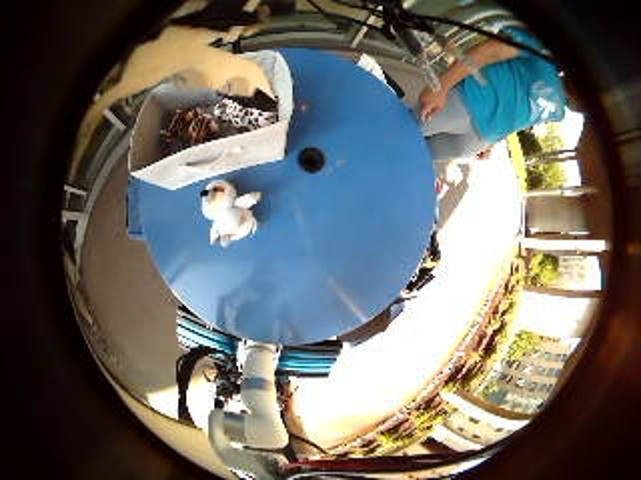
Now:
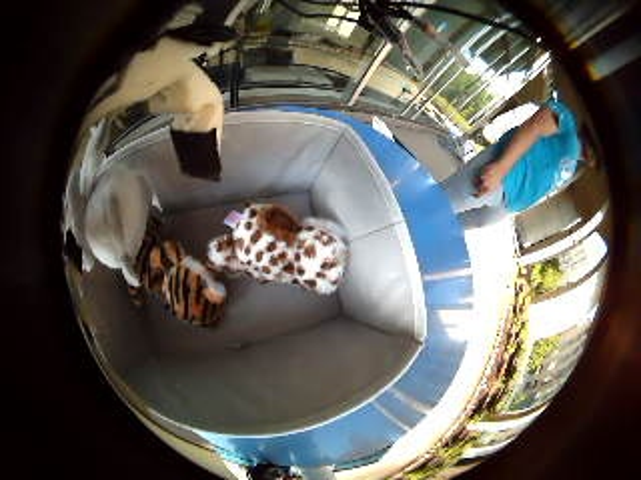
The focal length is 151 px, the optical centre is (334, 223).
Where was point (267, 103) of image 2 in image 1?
[267, 45]
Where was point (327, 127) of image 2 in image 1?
[266, 52]
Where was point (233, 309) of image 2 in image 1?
hidden
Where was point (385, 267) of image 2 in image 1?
[284, 101]
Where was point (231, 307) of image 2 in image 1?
hidden
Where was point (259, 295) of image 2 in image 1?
hidden
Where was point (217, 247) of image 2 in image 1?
[217, 106]
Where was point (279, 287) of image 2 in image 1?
hidden
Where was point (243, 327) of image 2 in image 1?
hidden
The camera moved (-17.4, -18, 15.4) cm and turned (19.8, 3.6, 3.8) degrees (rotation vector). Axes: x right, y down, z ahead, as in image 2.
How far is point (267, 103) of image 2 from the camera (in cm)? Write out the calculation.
Match in image 1: (267, 45)
Lens distortion: too large to triangulate
Estimated depth ≈ 96.5 cm
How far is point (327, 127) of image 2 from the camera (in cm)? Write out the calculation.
Match in image 1: (266, 52)
Lens distortion: too large to triangulate
Estimated depth ≈ 13.2 cm
